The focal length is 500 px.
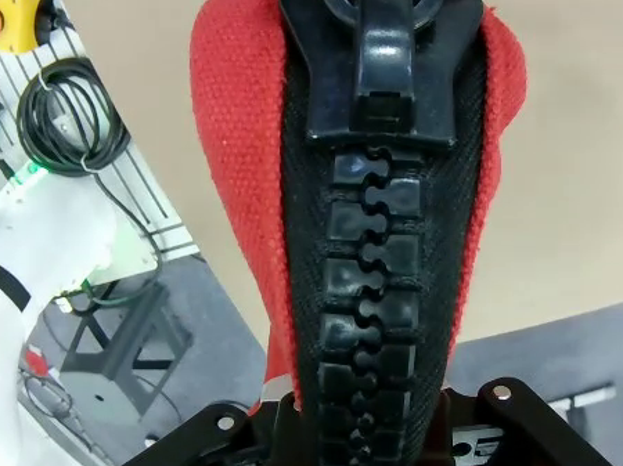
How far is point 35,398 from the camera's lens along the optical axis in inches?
103.12

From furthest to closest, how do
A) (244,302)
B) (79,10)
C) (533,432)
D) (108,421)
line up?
(108,421)
(244,302)
(79,10)
(533,432)

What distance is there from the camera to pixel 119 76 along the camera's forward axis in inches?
15.30

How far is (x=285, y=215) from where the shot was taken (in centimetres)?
7.0

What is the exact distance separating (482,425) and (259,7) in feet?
0.31

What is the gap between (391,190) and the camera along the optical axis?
0.207 ft

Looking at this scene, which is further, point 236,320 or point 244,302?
point 236,320

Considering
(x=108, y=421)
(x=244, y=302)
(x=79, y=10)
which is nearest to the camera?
(x=79, y=10)

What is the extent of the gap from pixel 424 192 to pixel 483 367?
74.08 inches

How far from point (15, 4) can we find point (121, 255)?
13.97 inches

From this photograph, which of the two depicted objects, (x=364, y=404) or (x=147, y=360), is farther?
(x=147, y=360)

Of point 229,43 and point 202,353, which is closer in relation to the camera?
point 229,43

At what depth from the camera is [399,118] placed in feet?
0.20

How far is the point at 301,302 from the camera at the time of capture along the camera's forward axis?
70 mm

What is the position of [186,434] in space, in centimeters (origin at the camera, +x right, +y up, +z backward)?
(-2.6, -4.1, -9.5)

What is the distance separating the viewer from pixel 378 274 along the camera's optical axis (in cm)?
6.5

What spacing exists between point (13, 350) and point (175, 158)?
271 mm

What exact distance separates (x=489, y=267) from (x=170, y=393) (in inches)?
83.30

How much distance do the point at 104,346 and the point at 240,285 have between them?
1.44 m

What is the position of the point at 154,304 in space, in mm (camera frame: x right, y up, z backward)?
(-575, -266, -1773)

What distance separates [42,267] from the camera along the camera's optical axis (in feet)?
1.69

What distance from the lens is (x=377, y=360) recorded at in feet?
0.22

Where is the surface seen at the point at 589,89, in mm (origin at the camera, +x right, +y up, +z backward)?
(206, 105, -324)
